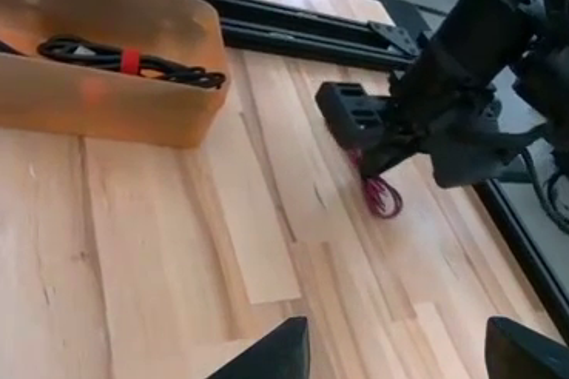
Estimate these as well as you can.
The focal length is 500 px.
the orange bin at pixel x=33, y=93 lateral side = Left.
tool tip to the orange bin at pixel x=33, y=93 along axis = 0.255 m.
